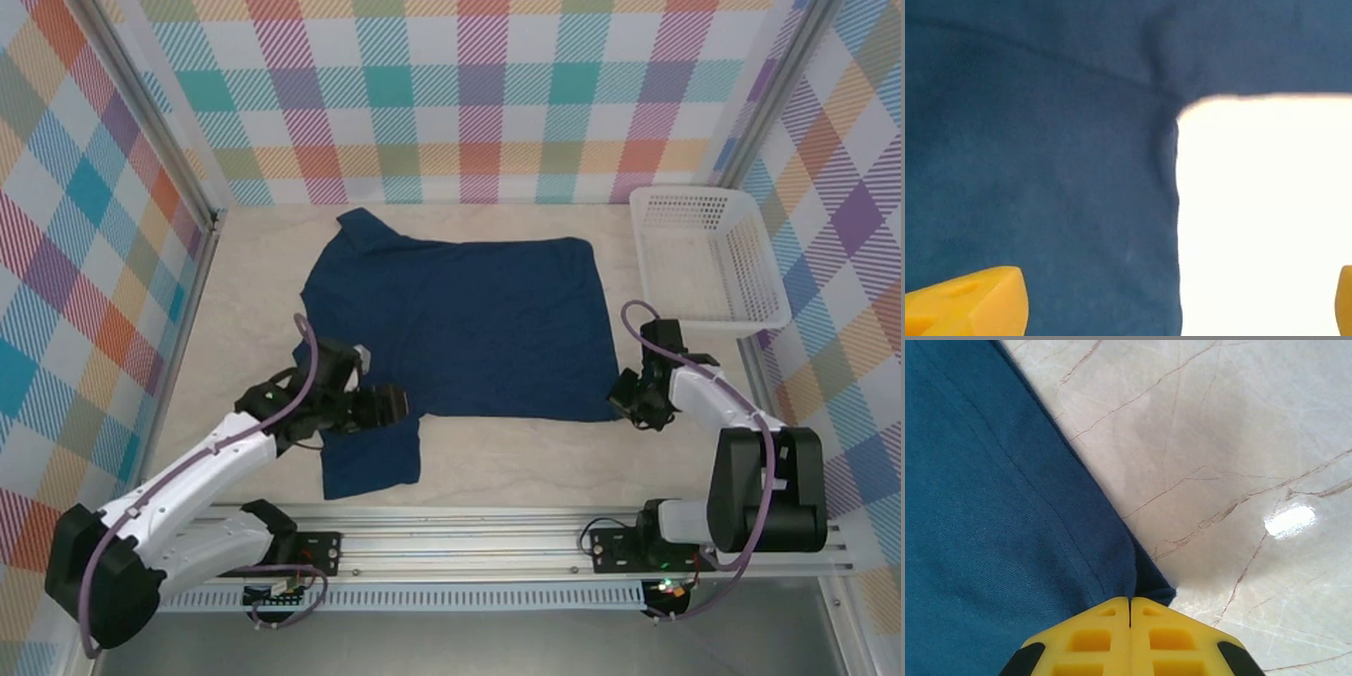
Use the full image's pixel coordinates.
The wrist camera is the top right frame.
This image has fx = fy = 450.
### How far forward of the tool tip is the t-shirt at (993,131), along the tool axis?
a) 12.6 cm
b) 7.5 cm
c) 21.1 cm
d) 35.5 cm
b)

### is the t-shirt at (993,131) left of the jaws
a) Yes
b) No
a)

